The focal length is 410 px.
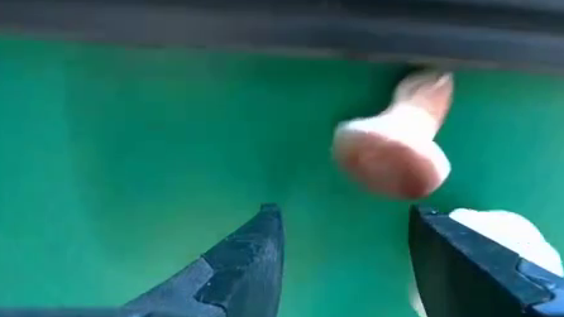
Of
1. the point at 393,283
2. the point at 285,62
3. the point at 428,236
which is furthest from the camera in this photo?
the point at 393,283

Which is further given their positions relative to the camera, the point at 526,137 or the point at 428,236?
the point at 526,137

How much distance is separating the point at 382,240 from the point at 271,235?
0.06m

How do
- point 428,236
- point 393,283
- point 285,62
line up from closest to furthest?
point 428,236 < point 285,62 < point 393,283

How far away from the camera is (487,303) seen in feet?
0.21

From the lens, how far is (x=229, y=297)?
0.06 meters

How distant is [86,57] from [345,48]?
0.239ft

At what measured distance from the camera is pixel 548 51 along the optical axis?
0.313ft

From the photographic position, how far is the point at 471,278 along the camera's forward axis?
70 millimetres

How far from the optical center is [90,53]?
0.12m

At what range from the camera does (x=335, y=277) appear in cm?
13.7

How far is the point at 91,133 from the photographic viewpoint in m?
0.12

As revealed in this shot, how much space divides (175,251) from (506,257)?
99mm

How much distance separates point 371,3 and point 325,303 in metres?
0.10

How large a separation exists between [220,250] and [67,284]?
87mm

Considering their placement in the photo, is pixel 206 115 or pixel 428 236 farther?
pixel 206 115

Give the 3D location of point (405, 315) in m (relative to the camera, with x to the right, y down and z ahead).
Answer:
(0.043, 0.055, 0.141)

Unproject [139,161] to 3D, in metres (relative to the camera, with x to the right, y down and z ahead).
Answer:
(-0.042, 0.001, 0.125)

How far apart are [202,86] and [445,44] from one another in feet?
0.22

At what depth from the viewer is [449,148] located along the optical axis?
12.2cm

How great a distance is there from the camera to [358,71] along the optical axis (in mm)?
116

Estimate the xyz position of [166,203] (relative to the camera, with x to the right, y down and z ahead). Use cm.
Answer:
(-3.6, 1.4, 13.0)

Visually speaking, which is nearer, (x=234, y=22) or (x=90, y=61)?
(x=234, y=22)
